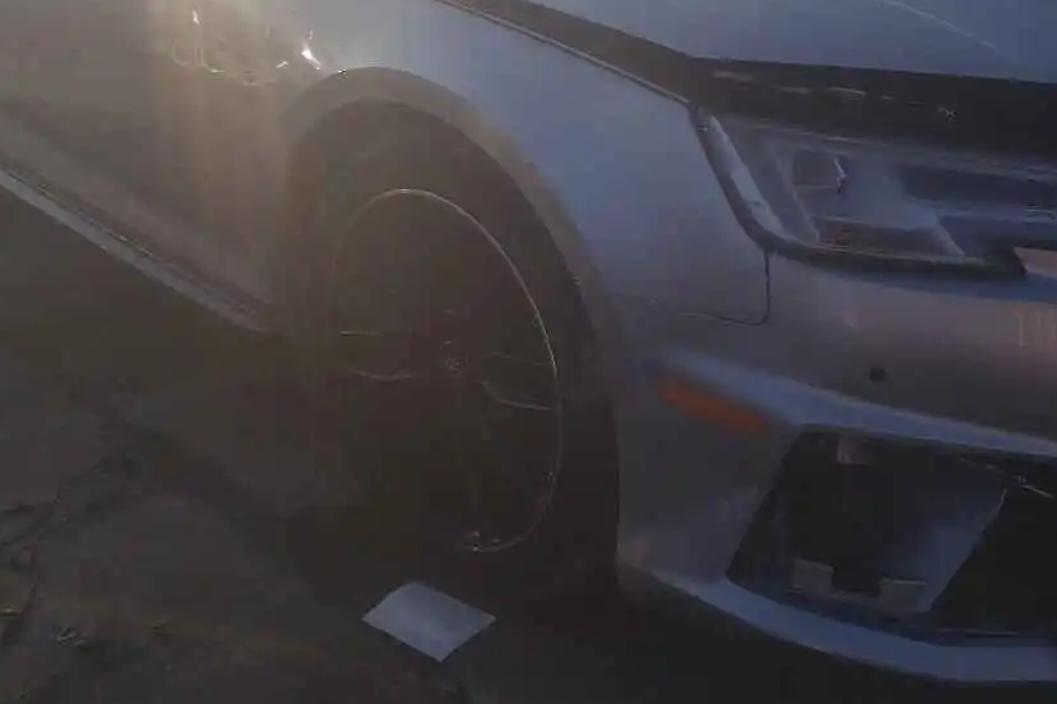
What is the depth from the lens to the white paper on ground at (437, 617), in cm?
252.3
